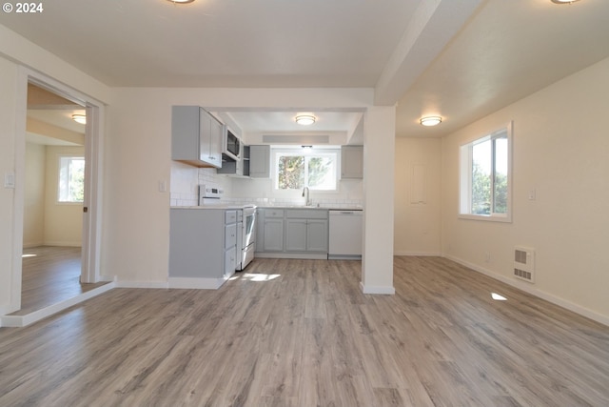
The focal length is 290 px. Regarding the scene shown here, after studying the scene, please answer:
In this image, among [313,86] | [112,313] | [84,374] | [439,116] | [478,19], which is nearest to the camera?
[84,374]

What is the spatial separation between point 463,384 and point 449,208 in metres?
4.11

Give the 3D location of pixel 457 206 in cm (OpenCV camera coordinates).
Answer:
(260, 5, 488)

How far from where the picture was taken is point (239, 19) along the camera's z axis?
79.2 inches

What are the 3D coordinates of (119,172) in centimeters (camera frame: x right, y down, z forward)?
(-210, -34, 324)

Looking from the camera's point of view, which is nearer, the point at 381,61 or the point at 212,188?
the point at 381,61

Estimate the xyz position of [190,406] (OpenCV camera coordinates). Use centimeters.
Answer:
(-53, 94, 133)

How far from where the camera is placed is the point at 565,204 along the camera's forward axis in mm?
2811

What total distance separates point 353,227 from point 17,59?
4371 millimetres

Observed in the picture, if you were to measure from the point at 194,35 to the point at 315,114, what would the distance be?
2.28 m

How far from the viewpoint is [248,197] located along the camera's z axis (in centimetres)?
580

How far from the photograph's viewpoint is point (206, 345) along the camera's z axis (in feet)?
6.28

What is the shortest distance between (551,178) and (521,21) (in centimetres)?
180

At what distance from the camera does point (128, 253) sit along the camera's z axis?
322cm

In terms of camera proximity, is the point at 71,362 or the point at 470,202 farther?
the point at 470,202

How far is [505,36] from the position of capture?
213 cm

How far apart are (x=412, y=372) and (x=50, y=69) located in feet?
12.1

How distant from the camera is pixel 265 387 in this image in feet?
4.86

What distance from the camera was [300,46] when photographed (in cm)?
234

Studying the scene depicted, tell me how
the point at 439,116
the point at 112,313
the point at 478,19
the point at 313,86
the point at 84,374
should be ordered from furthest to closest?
the point at 439,116
the point at 313,86
the point at 112,313
the point at 478,19
the point at 84,374

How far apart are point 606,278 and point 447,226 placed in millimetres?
2800

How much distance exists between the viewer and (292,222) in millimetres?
5027

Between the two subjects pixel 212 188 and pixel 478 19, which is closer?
pixel 478 19
